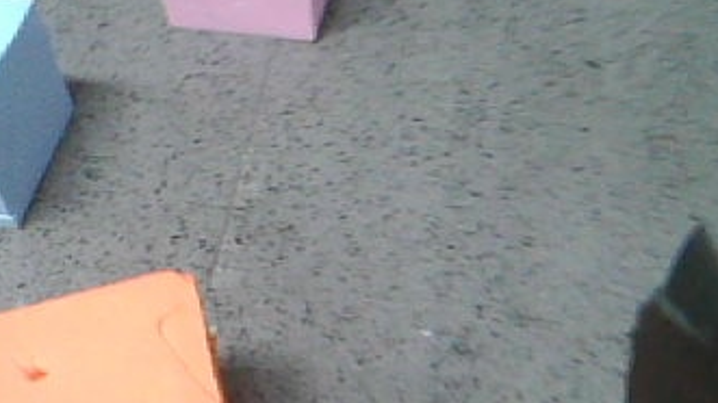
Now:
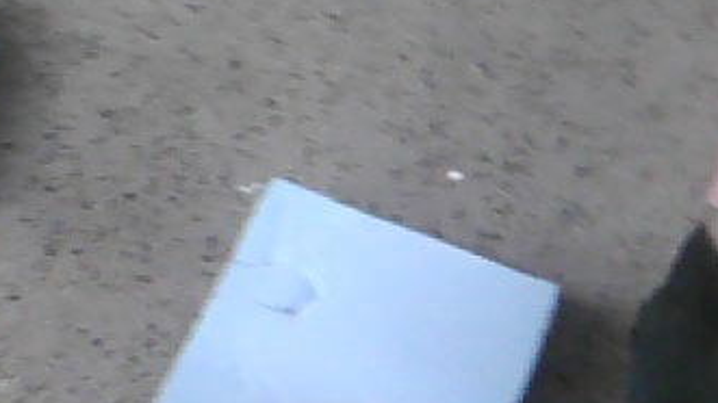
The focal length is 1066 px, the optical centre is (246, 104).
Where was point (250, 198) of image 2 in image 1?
out of view
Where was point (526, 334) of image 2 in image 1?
[21, 19]
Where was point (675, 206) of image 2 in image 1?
[150, 29]
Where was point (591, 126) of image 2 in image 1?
[104, 3]
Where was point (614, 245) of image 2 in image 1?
[118, 52]
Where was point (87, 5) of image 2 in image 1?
out of view
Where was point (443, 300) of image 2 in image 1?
out of view
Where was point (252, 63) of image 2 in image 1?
out of view
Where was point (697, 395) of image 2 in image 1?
on the gripper
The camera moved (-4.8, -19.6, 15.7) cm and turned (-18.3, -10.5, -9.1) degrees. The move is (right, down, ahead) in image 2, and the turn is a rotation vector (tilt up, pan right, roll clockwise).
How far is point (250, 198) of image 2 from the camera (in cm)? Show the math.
In image 1: out of view, so can't triangulate
Estimated depth ≈ 28.0 cm
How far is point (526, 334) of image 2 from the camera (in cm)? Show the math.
In image 1: (21, 19)
Lens distortion: small
With the camera's turn undone = (21, 19) rotated by (18.3, 10.5, 9.1) degrees = (256, -361)
Shift in y = -361 − 334 = -695 px
Pixels from centre = -361 − 104 = -465 px
Depth = (focal length × move down − pixels from centre × move ahead) / shift = (1066 × (-19.6) − (-465) × 15.7) / (-695) = (-20893.6 − (-7300.5)) / (-695) = -13593.1 / (-695) = 19.6 cm
